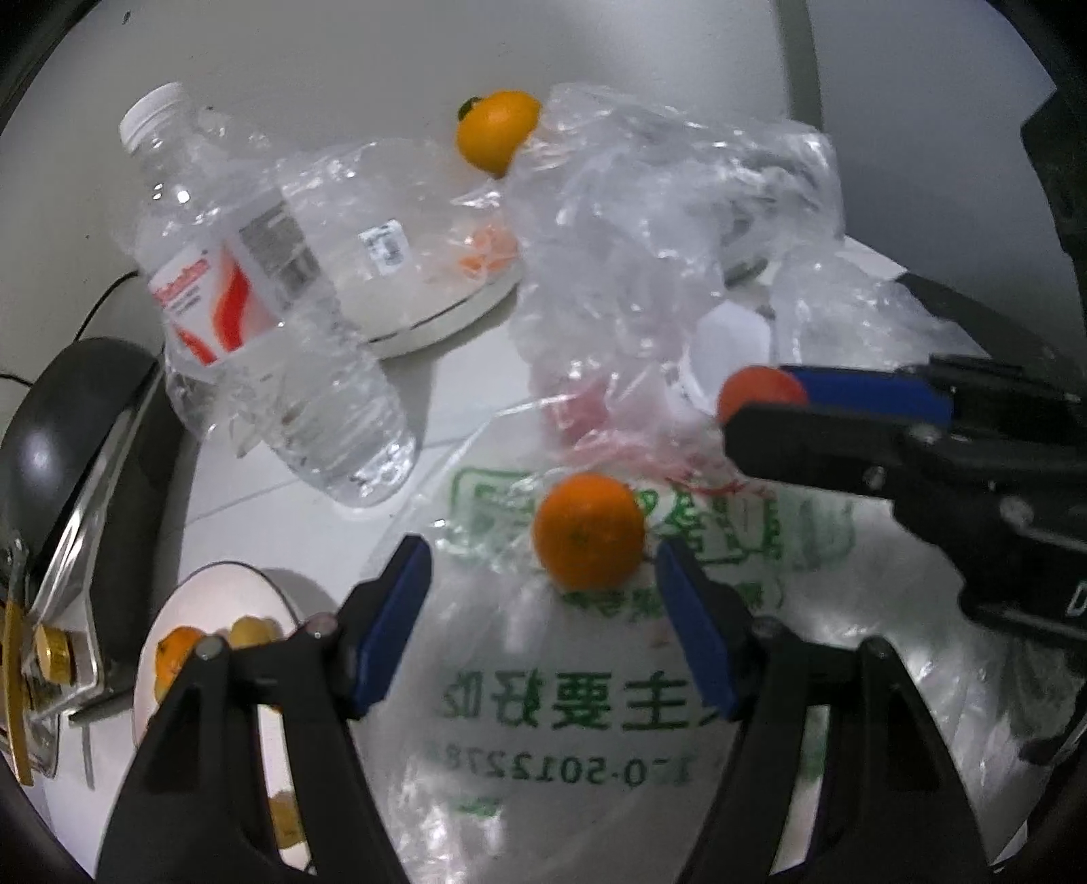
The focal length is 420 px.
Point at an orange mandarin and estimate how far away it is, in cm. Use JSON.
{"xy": [588, 531], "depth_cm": 13.0}
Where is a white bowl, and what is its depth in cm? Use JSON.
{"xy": [204, 592], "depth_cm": 16.2}
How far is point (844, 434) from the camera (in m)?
0.068
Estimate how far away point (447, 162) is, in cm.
22.5
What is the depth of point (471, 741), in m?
0.121
